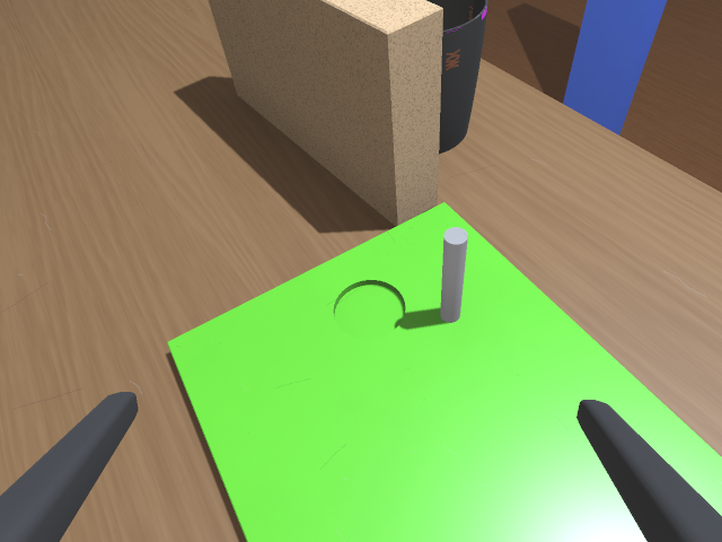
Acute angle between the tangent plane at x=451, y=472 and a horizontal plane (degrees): 0
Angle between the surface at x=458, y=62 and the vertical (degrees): 3
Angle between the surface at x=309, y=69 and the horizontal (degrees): 90
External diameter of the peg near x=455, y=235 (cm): 1.0
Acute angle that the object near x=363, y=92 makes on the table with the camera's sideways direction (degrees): 53
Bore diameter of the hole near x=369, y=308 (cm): 3.7
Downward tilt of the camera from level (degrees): 50
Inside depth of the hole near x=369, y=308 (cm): 0.4
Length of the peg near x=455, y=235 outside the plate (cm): 5.7
